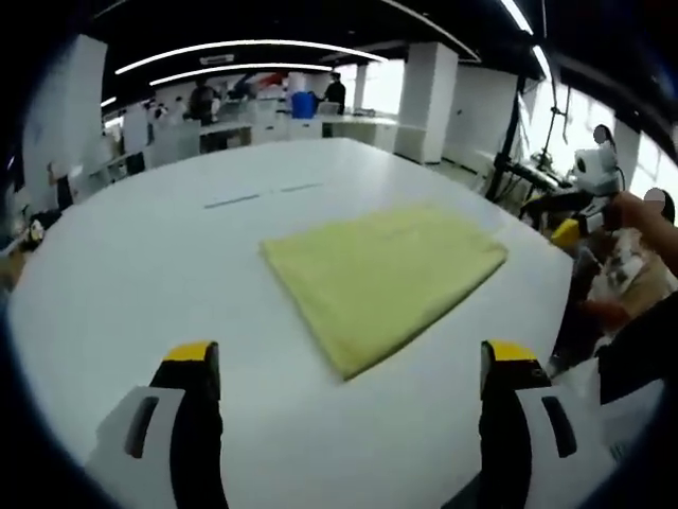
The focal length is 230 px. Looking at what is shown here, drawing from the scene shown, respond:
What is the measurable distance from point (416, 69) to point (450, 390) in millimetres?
5060

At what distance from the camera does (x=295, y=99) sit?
7.146ft

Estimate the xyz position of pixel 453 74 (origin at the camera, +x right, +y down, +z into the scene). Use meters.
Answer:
(2.184, -3.610, 3.210)

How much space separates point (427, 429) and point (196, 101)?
175.32 inches

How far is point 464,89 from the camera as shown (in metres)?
3.580

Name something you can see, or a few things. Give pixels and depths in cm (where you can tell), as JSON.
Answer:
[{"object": "white table", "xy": [128, 276]}, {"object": "yellow garment", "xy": [381, 281], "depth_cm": 27.8}]

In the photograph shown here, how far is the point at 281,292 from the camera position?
249 mm

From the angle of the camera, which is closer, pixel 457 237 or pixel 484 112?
pixel 457 237

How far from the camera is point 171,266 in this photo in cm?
25.3

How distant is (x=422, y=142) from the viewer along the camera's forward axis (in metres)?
3.750

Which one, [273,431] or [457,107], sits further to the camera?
[457,107]

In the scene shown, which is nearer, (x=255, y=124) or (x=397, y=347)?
(x=397, y=347)

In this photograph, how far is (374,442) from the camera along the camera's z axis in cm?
12.8

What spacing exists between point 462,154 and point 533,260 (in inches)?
195.19

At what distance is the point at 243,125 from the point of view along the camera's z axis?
1.818 m

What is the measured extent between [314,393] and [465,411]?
0.459 ft

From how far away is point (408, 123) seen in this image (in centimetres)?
401.4

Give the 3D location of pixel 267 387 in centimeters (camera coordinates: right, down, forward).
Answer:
(-7.0, 11.9, 15.9)
